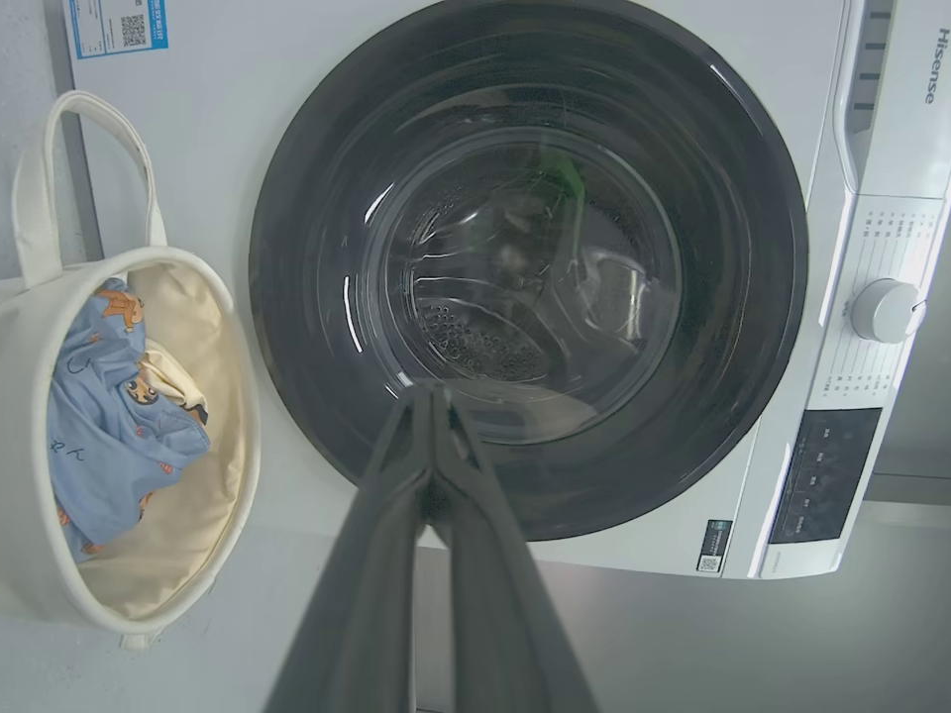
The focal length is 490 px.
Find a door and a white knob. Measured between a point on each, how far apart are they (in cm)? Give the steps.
Door: at (525, 266), depth ≈ 48.3 cm
White knob: at (884, 310), depth ≈ 38.9 cm
Difference in the image plane ≈ 29.0 cm
Depth difference = 48.3 - 38.9 = 9.4 cm
Straight-line distance = √(difference in the image plane² + depth difference²) = √(29.0² + 9.4²) = 30.5 cm
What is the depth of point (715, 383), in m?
0.434
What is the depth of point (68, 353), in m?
0.310
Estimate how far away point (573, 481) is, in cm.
47.6
